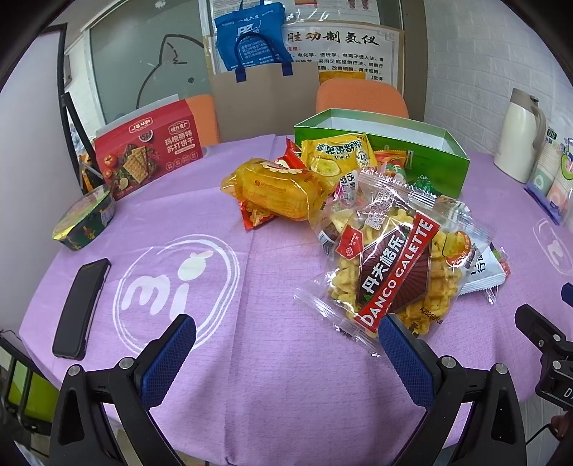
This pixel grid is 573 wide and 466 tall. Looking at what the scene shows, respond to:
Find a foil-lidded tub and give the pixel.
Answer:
[84, 220]

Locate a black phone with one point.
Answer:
[81, 308]

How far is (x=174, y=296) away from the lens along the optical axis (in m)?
0.19

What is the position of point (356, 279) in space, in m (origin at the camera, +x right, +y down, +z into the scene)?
(0.044, 0.018, 0.138)

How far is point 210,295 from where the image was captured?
18.5 centimetres

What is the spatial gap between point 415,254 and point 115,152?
1.671 ft

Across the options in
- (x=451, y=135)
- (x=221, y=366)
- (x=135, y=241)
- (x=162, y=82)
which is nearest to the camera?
(x=221, y=366)

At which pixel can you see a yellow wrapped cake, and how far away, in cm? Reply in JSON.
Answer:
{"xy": [279, 188], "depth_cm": 19.0}

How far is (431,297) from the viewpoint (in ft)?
0.38

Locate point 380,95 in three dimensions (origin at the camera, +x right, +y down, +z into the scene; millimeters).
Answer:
(338, -570, 605)

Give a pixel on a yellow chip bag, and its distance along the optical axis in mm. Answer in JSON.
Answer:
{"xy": [337, 154], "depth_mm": 250}

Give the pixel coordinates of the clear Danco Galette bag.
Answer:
[394,265]

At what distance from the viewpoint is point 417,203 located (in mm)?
118

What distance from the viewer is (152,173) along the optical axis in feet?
1.28

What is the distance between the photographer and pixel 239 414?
11.4 cm

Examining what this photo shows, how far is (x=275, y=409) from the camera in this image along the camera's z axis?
0.12 metres

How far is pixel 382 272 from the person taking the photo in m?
0.13

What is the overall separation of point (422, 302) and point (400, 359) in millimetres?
52

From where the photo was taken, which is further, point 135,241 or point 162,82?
point 162,82

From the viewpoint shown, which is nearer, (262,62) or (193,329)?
(193,329)

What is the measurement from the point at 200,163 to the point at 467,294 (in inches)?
19.70
